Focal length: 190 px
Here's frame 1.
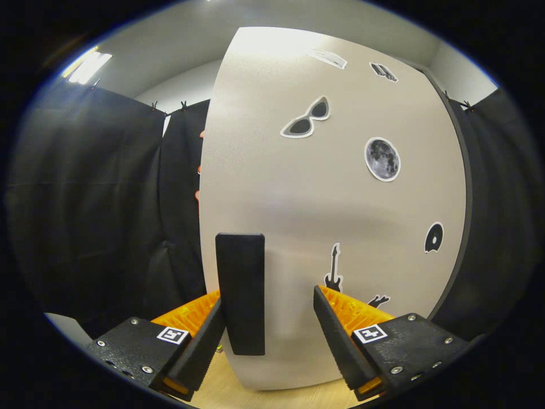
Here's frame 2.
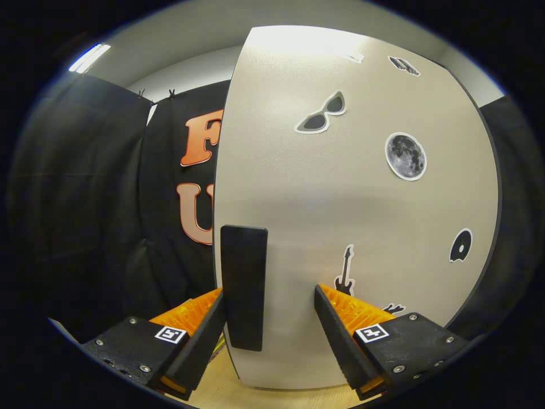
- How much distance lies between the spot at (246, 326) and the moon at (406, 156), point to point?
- 210 millimeters
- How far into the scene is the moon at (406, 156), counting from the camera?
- The depth is 129 millimeters.
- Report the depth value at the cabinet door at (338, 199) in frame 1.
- I'd say 139 millimeters.
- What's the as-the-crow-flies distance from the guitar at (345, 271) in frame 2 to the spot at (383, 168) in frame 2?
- It comes to 102 millimeters.
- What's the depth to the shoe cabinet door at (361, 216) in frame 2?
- Roughly 134 millimeters from the viewpoint.
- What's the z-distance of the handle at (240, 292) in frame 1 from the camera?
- Roughly 112 millimeters.
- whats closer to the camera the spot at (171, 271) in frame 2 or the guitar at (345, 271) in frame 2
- The guitar at (345, 271) in frame 2 is closest.
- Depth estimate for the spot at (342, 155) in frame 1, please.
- Close to 140 millimeters.
